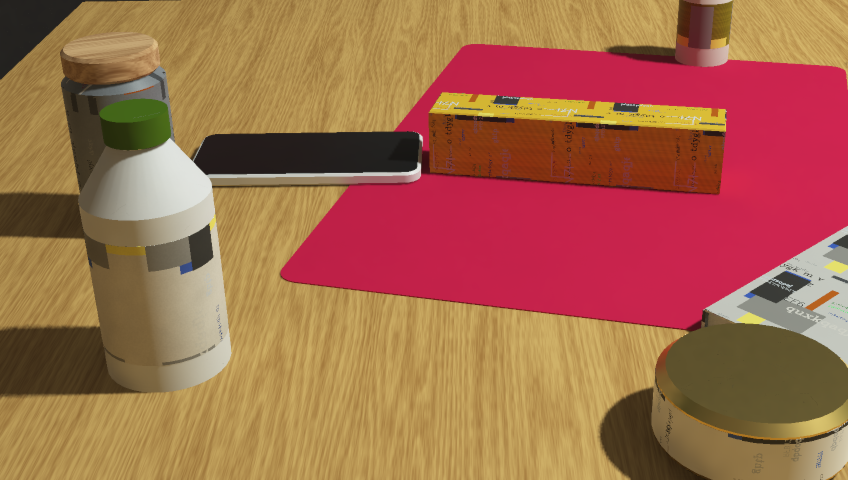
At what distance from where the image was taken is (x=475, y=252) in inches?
26.63

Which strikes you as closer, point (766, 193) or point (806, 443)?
point (806, 443)

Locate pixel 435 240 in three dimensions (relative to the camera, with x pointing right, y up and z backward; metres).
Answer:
(0.007, 0.000, -0.691)

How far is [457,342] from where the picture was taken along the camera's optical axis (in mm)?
592

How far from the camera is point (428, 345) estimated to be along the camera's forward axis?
59.0 cm

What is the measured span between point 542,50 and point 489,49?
4.5 cm

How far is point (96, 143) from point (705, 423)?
38.5 cm

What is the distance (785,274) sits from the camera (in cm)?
62.0

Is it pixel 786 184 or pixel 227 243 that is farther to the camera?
pixel 786 184

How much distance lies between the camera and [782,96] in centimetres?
88.9

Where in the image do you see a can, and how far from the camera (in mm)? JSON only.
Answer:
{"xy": [752, 404], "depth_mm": 479}

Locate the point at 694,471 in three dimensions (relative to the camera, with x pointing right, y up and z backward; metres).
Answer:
(0.112, -0.096, -0.488)

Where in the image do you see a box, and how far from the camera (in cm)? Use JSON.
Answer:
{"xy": [578, 142], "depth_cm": 74.3}

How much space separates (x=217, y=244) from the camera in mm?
557

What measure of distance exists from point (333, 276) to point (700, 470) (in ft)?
0.813

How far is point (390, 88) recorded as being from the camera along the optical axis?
0.929 meters

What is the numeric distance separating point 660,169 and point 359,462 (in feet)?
1.058

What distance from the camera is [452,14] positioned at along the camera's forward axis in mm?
1106

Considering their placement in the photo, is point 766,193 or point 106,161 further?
point 766,193
